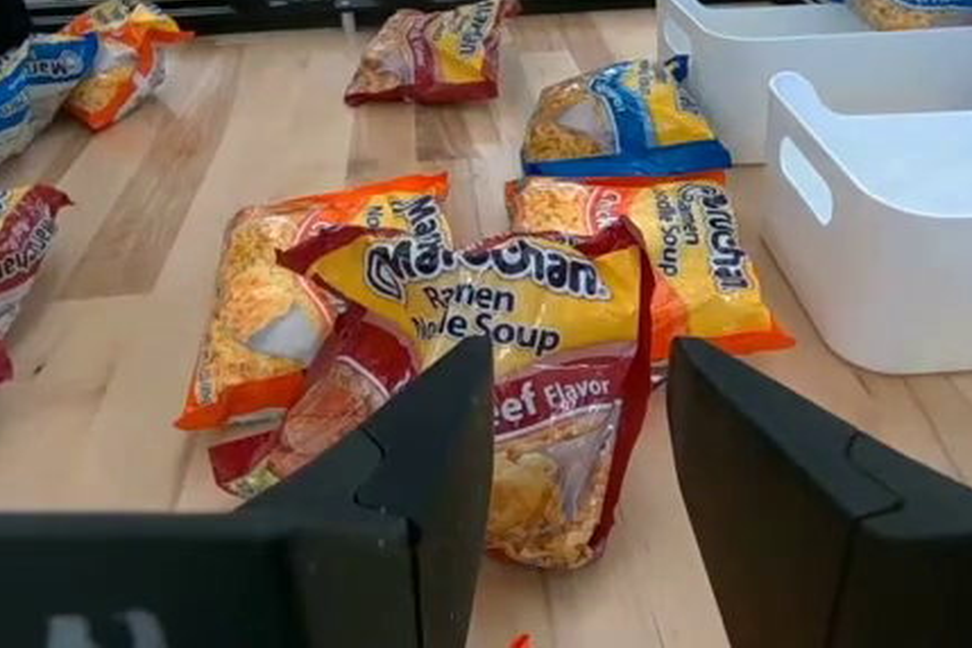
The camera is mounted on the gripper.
Q: gap between jaw tips and the dark red packet located at (486, 318)? Use millimeters. Roughly is fine.
A: 122
